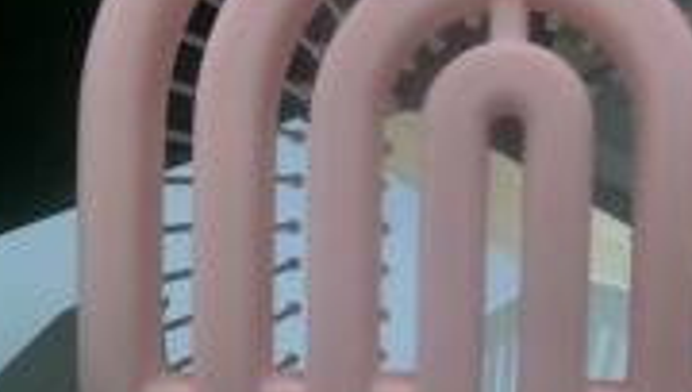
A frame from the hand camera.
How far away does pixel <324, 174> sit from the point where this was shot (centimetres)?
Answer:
around 7.0 centimeters
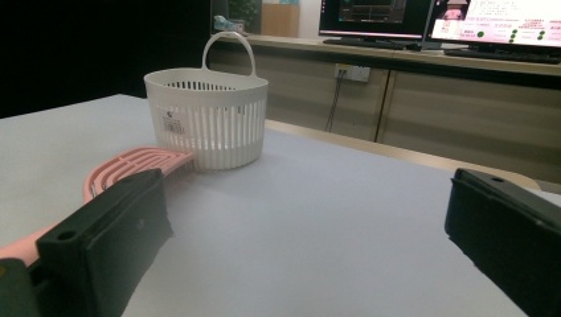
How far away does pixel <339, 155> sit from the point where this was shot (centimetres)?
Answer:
around 40.9 centimeters
